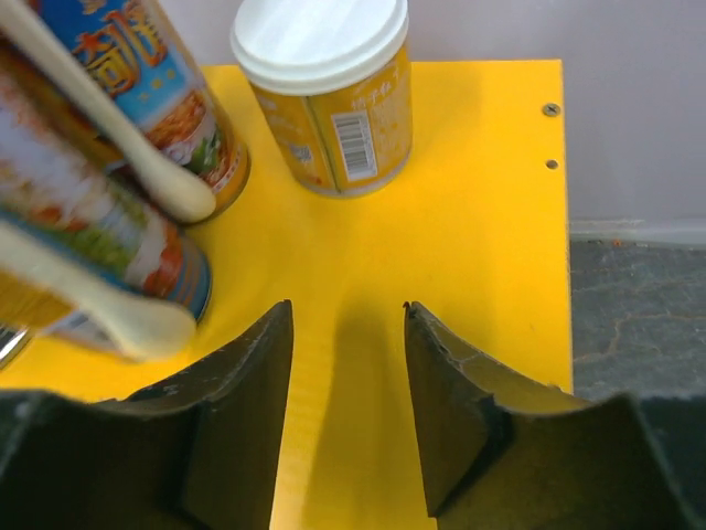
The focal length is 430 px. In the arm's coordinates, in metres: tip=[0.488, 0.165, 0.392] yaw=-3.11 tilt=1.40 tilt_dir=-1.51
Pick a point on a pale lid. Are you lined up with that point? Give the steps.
Pale lid: pixel (295, 46)
Where the gripper would land, going straight down: (358, 341)
Offset right in the image ~ -0.010 m
Offset up in the image ~ 0.078 m
Image right, in the arm's axes = (cos(yaw), sin(yaw)) = (cos(-3.11), sin(-3.11)) = (-1.000, -0.032)
Image up, in the arm's axes = (-sin(yaw), cos(yaw)) = (0.032, -1.000)
Move = offset right * image right + offset up * image up = -0.010 * (-1.000, -0.032) + 0.078 * (0.032, -1.000) = (0.012, -0.078) m
Goal = tip + move = (0.488, 0.165) + (0.012, -0.078) = (0.500, 0.087) m
Length of the move = sqrt(0.012**2 + (-0.078)**2) = 0.079 m
Lined up (within 0.02 m)? 0.079 >= 0.02, so no
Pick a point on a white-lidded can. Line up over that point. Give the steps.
White-lidded can: pixel (324, 63)
Where the gripper would land, going straight down: (358, 341)
Offset right in the image ~ 0.001 m
Offset up in the image ~ 0.069 m
Image right, in the arm's axes = (cos(yaw), sin(yaw)) = (cos(-3.11), sin(-3.11)) = (-1.000, -0.032)
Image up, in the arm's axes = (-sin(yaw), cos(yaw)) = (0.032, -1.000)
Move = offset right * image right + offset up * image up = 0.001 * (-1.000, -0.032) + 0.069 * (0.032, -1.000) = (0.001, -0.069) m
Goal = tip + move = (0.488, 0.165) + (0.001, -0.069) = (0.489, 0.096) m
Length of the move = sqrt(0.001**2 + (-0.069)**2) = 0.069 m
Lined up before the move (within 0.02 m)? 0.069 >= 0.02, so no
